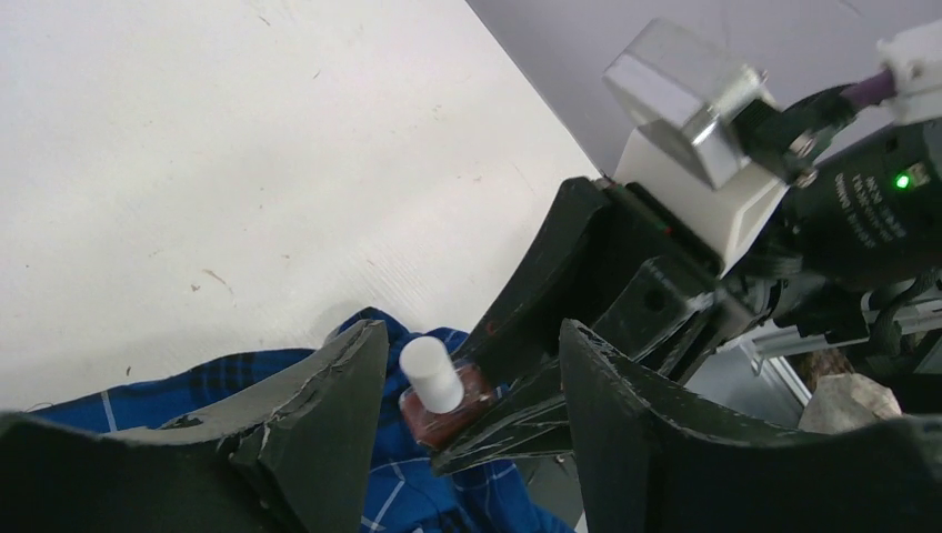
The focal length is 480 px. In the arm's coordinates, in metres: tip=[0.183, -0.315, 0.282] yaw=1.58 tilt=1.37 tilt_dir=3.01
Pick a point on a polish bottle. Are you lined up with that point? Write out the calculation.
Polish bottle: at (449, 396)
Spot straight below the gripper: (441, 345)
Gap right in the picture ≈ 0.012 m
Gap up in the picture ≈ -0.014 m
Picture right, in the arm's axes = (cos(yaw), sin(yaw)) = (cos(1.58), sin(1.58)) = (-0.009, 1.000)
Picture up, in the arm's axes = (-sin(yaw), cos(yaw)) = (-1.000, -0.009)
Move = gap right * picture right + gap up * picture up = 0.012 * (-0.009, 1.000) + (-0.014) * (-1.000, -0.009) = (0.014, 0.012) m
Goal = tip + move = (0.183, -0.315) + (0.014, 0.012) = (0.197, -0.303) m
Distance to move = sqrt(0.014^2 + 0.012^2) = 0.018 m
Lined up (within 0.02 m)? 0.018 < 0.02, so yes
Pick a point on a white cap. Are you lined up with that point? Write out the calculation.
White cap: at (427, 365)
Spot straight below the gripper: (441, 345)
Gap right in the picture ≈ -0.004 m
Gap up in the picture ≈ -0.007 m
Picture right, in the arm's axes = (cos(yaw), sin(yaw)) = (cos(1.58), sin(1.58)) = (-0.009, 1.000)
Picture up, in the arm's axes = (-sin(yaw), cos(yaw)) = (-1.000, -0.009)
Move = gap right * picture right + gap up * picture up = -0.004 * (-0.009, 1.000) + (-0.007) * (-1.000, -0.009) = (0.007, -0.004) m
Goal = tip + move = (0.183, -0.315) + (0.007, -0.004) = (0.190, -0.319) m
Distance to move = sqrt(0.007^2 + (-0.004)^2) = 0.008 m
Lined up (within 0.02 m)? 0.008 < 0.02, so yes
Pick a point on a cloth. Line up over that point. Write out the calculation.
Cloth: at (475, 500)
Spot straight below the gripper: (441, 345)
Gap right in the picture ≈ 0.133 m
Gap up in the picture ≈ -0.046 m
Picture right, in the arm's axes = (cos(yaw), sin(yaw)) = (cos(1.58), sin(1.58)) = (-0.009, 1.000)
Picture up, in the arm's axes = (-sin(yaw), cos(yaw)) = (-1.000, -0.009)
Move = gap right * picture right + gap up * picture up = 0.133 * (-0.009, 1.000) + (-0.046) * (-1.000, -0.009) = (0.045, 0.133) m
Goal = tip + move = (0.183, -0.315) + (0.045, 0.133) = (0.228, -0.182) m
Distance to move = sqrt(0.045^2 + 0.133^2) = 0.140 m
Lined up to begin with (within 0.02 m)? 0.140 >= 0.02, so no
